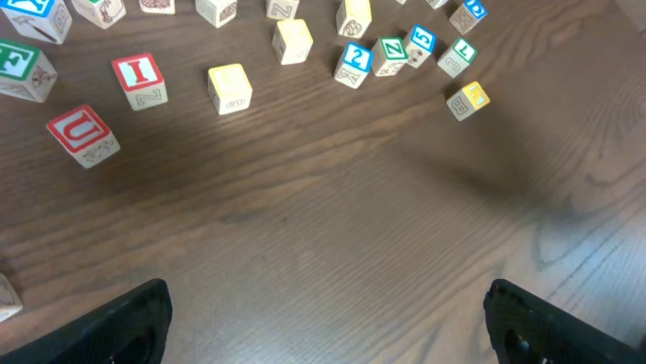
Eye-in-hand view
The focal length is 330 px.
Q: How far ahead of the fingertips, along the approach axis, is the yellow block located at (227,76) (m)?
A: roughly 0.225 m
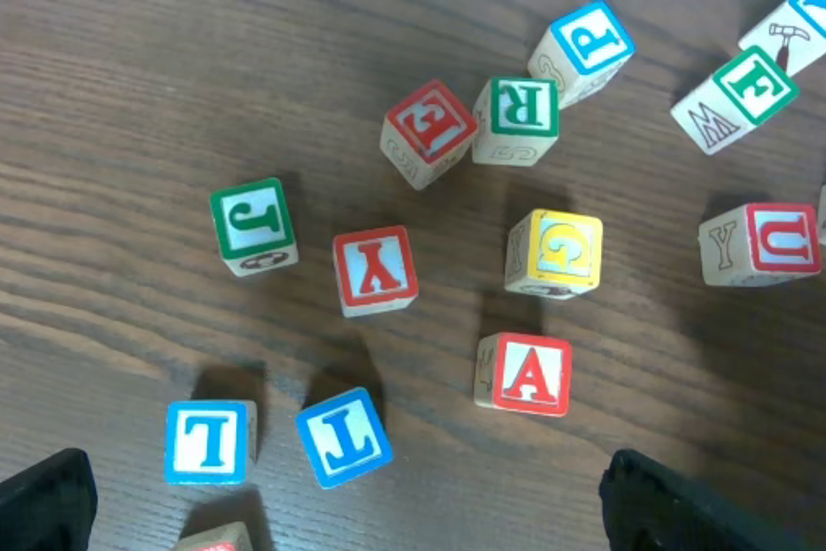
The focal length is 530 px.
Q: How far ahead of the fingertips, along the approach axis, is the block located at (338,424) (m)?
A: roughly 0.089 m
